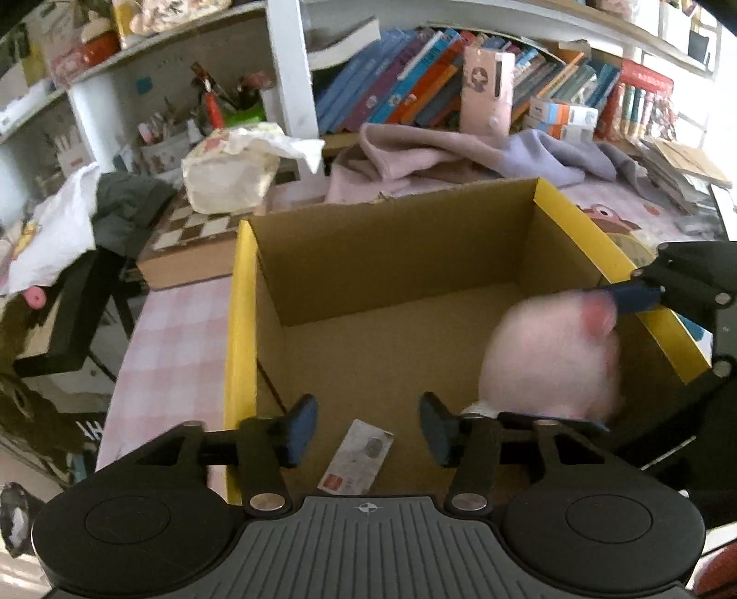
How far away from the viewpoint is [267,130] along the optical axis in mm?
365

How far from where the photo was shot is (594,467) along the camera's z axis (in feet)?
0.20

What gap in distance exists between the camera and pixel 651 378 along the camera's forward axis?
15.7cm

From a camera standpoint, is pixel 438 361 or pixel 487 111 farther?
pixel 487 111

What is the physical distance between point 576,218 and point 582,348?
0.12 m

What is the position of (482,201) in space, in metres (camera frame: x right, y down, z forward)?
(0.085, -0.089, 0.242)

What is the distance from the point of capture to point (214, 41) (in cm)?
48.8

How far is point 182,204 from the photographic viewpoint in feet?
1.30

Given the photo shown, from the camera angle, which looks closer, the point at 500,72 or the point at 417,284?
the point at 417,284

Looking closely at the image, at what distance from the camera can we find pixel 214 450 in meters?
0.09

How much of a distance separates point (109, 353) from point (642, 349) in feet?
3.87

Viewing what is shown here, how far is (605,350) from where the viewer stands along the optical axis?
13.8cm

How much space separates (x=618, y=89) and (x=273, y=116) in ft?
2.29

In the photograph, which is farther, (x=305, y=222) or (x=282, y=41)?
(x=282, y=41)

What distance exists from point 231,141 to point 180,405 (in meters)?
0.26

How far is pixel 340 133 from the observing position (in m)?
0.53

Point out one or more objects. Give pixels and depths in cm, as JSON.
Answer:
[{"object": "open brown box", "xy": [382, 285], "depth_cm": 28.8}, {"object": "small card-like packet", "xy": [357, 460], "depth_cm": 20.4}, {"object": "lilac garment", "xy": [460, 157], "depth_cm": 43.0}, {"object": "pink checked tablecloth", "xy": [171, 349], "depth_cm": 29.5}]

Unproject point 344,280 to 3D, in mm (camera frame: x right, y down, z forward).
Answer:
(-21, -30, 274)
